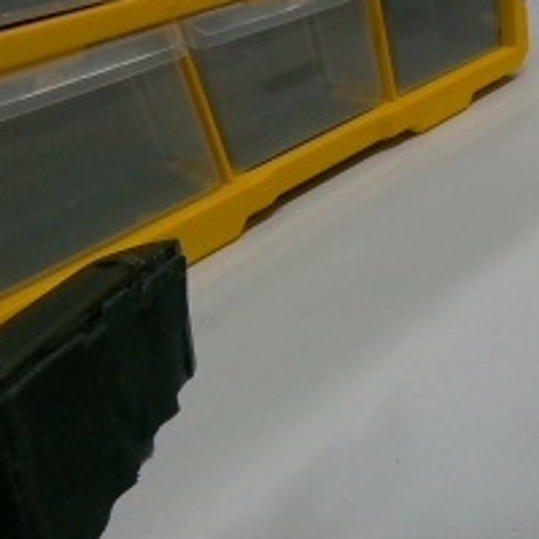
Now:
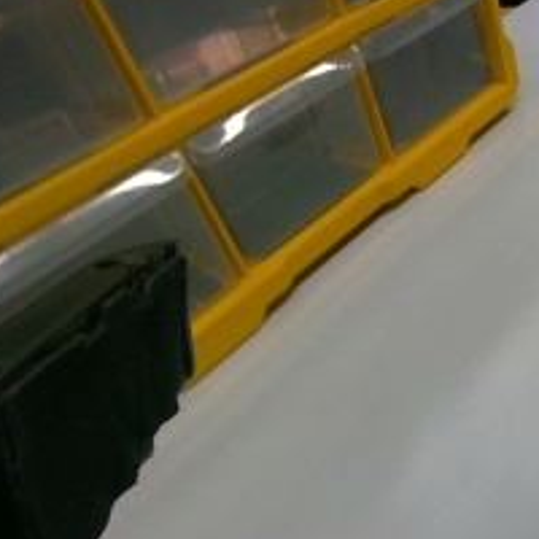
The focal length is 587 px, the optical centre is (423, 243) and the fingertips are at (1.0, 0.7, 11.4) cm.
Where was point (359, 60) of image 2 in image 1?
out of view
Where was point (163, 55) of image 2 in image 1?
out of view
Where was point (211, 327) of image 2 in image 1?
[188, 222]
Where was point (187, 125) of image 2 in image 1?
[190, 3]
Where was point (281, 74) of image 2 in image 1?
out of view
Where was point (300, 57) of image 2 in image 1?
out of view
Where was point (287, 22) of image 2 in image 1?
out of view
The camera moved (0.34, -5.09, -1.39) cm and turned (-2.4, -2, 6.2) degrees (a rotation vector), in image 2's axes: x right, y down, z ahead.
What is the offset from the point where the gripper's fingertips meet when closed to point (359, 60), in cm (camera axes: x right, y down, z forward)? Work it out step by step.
Same point in image 1: out of view, so can't triangulate
Depth by eye: about 33.4 cm
Right of the camera = (x - centre x) * depth / focal length = (359 - 423) * 33.4 / 587 = -3.6 cm
Down from the camera = (y - centre y) * depth / focal length = (60 - 243) * 33.4 / 587 = -10.4 cm
From the fingertips = (right, down, depth) - fingertips = (-3.6, -10.4, 33.4) - (1.0, 0.7, 11.4) = (-4.6, -11.1, 22.0) cm
Would the fingertips close on that exact spot? no
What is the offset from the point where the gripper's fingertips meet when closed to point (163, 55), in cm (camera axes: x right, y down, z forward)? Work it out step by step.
Same point in image 1: out of view, so can't triangulate
Depth by eye: about 26.2 cm
Right of the camera = (x - centre x) * depth / focal length = (163 - 423) * 26.2 / 587 = -11.6 cm
Down from the camera = (y - centre y) * depth / focal length = (55 - 243) * 26.2 / 587 = -8.4 cm
From the fingertips = (right, down, depth) - fingertips = (-11.6, -8.4, 26.2) - (1.0, 0.7, 11.4) = (-12.6, -9.1, 14.8) cm
Would the fingertips close on that exact spot? no
